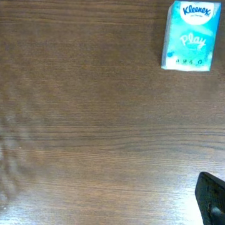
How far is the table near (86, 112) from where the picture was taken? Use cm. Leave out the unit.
28.3
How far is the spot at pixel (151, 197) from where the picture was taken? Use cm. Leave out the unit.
30.5
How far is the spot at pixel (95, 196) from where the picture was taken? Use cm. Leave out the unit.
30.6
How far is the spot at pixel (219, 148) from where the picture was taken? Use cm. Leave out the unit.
29.0
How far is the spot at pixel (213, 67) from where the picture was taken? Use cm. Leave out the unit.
27.2
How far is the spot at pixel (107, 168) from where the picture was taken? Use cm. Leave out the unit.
29.7
